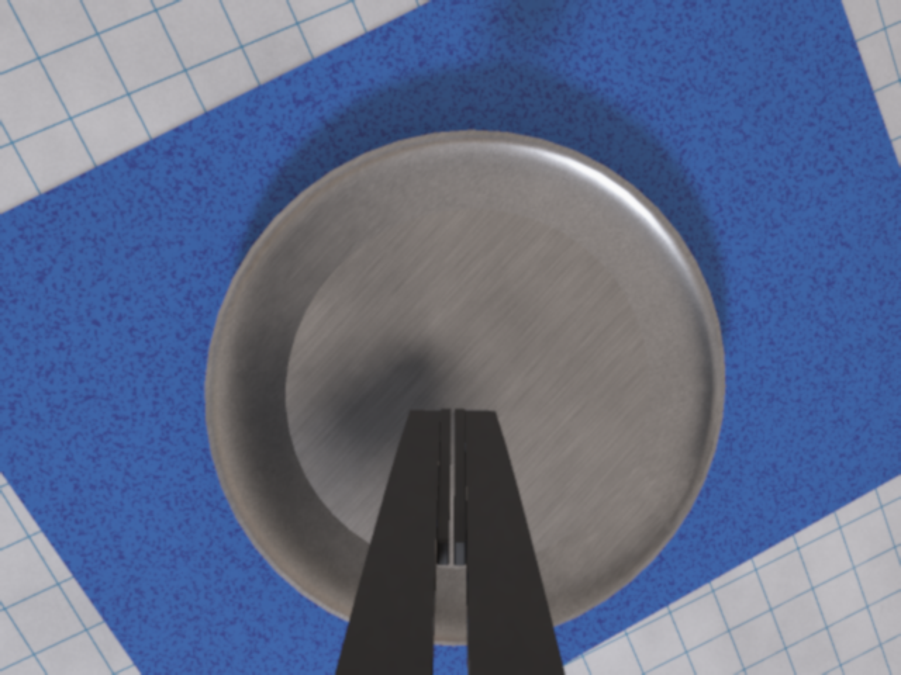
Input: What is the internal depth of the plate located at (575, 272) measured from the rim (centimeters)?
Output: 1
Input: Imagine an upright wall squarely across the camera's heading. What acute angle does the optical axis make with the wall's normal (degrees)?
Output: 80
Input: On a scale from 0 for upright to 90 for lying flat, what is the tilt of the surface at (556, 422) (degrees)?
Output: 90
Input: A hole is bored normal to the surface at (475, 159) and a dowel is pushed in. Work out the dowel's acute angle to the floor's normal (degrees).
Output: 23
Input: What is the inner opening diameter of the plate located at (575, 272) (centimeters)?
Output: 16
